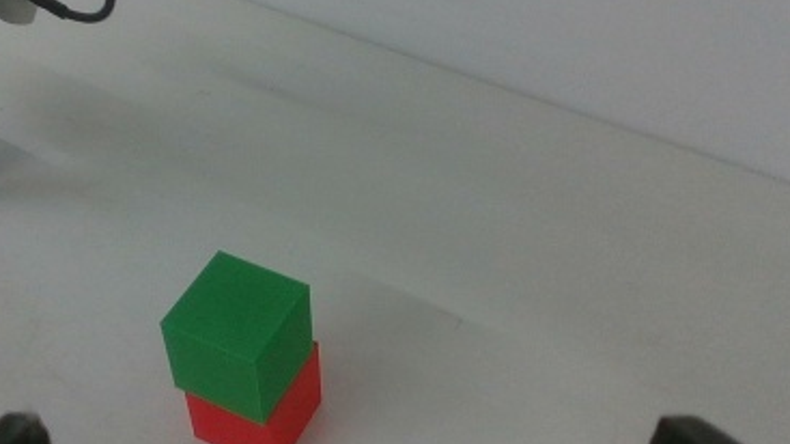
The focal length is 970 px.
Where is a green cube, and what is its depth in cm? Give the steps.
Position in the image: (240, 324)
Edges: (206, 400), (265, 271)
Size in pixels = sqrt((265 - 206)^2 + (400 - 271)^2) = 142 px
Real size: about 7.0 cm
Depth = focal length * real size / size in pixels = 970 * 7.0 / 142 = 47.8 cm
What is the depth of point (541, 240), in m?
0.605
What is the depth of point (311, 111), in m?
0.696
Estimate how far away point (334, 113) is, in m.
0.694
